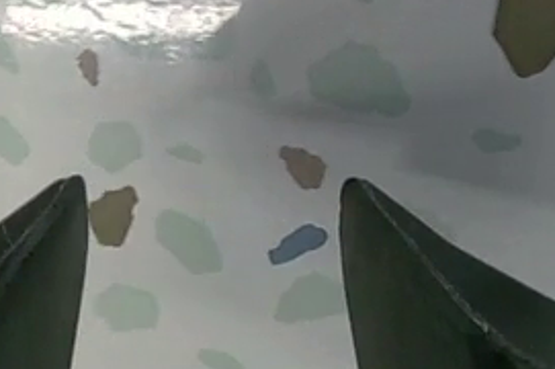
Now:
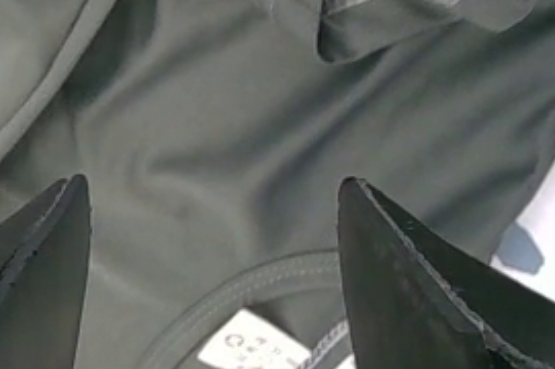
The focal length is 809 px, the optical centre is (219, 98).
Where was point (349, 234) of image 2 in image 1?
on the gripper
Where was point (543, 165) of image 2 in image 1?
out of view
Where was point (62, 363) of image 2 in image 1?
on the gripper
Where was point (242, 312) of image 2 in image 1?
hidden
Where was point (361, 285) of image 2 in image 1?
on the gripper
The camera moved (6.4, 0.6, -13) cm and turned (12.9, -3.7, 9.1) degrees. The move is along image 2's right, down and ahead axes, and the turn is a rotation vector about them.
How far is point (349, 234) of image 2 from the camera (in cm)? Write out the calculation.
Same point in image 1: it moves with the camera, so can't triangulate
Depth by eye ≈ 13.5 cm
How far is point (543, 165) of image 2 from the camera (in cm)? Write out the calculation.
Same point in image 1: out of view, so can't triangulate
Depth by eye ≈ 22.9 cm
